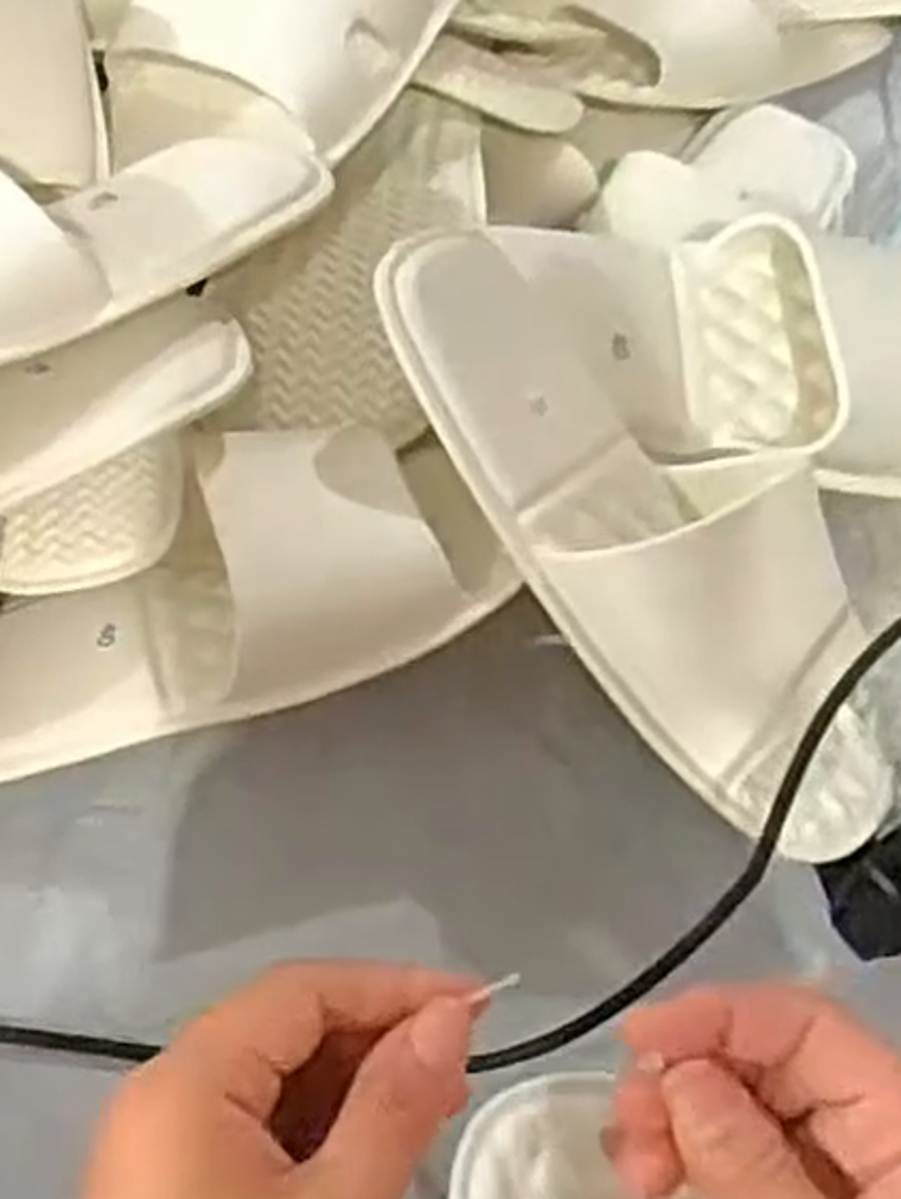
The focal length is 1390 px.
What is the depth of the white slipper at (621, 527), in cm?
47.6
